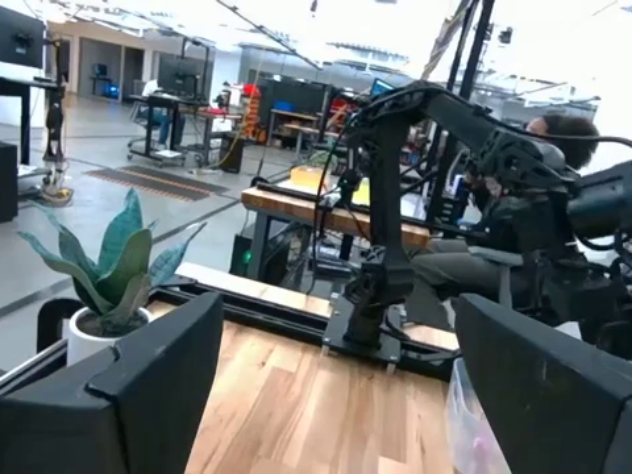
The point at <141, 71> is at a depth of 209 in.
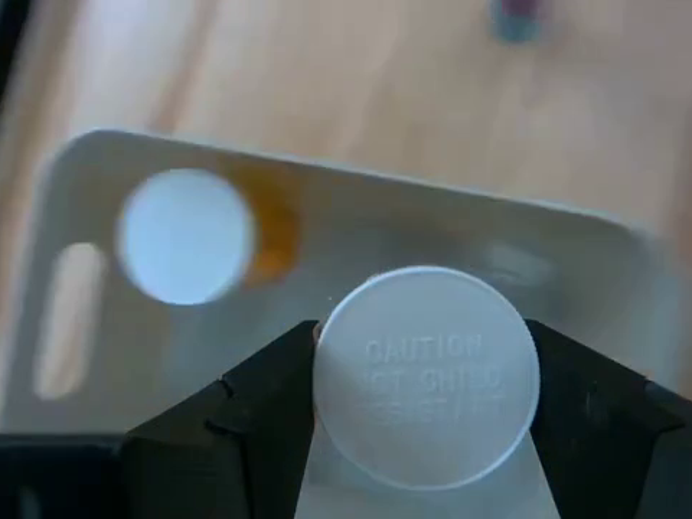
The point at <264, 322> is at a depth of 9 in.
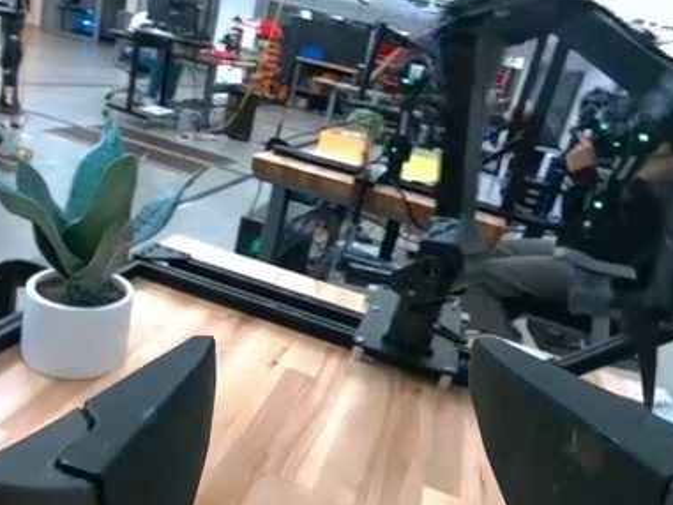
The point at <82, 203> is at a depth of 20 in.
